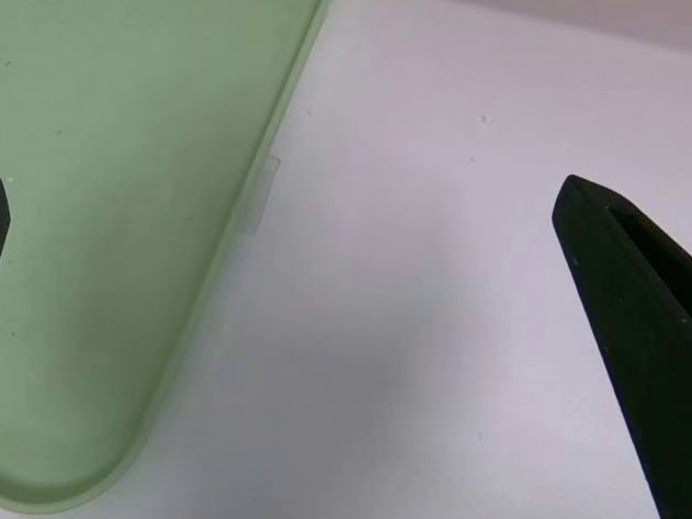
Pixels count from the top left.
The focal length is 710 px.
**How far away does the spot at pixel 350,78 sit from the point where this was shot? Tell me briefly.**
Approximately 10.6in.

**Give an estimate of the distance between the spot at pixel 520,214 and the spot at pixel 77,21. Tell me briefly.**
That's roughly 7.3in.

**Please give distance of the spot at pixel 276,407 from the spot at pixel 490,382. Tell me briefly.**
2.6in or so.

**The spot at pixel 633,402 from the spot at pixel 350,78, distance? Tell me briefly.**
approx 7.6in

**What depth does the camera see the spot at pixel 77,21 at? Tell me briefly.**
Its depth is about 10.7in.

